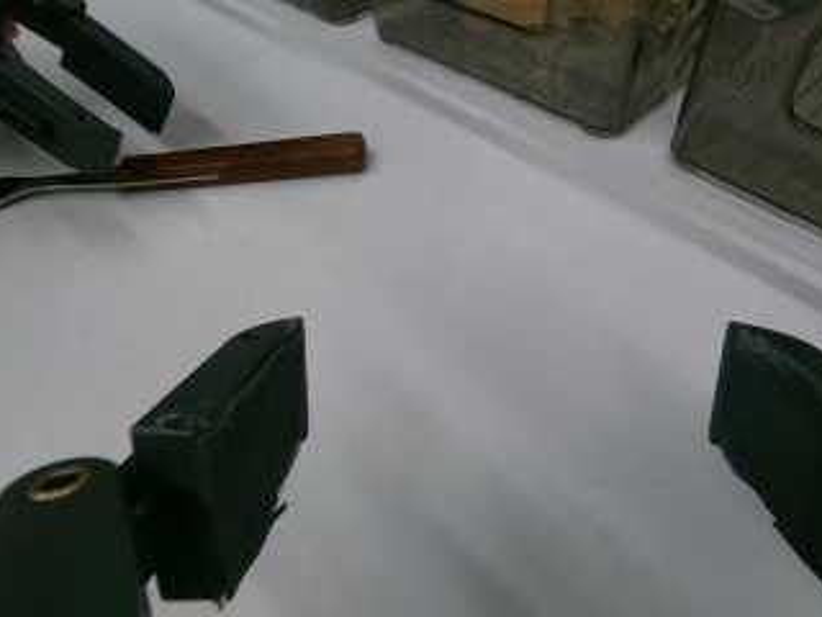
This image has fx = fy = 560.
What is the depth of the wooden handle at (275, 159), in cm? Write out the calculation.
True size ≈ 10.1 cm
Edge pixels: (113, 174), (367, 151)
Size in the image = sqrt((367 - 113)^2 + (174 - 151)^2) = 255 px
Distance from the camera = focal length * true size / size in the image = 560 * 10.1 / 255 = 22.2 cm
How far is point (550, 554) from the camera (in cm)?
12.4
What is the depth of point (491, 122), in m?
0.233
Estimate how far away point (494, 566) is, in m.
0.123
